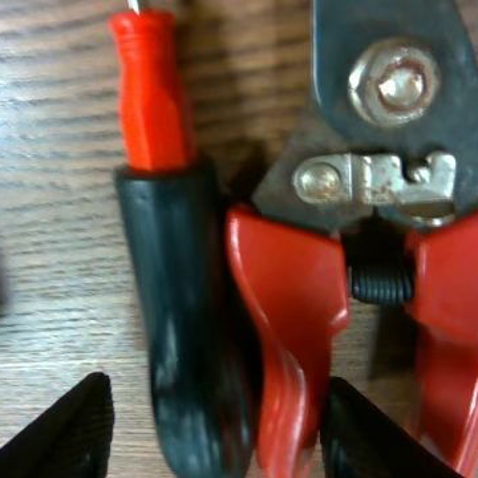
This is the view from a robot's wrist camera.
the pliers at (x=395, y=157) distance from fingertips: 6.2 cm.
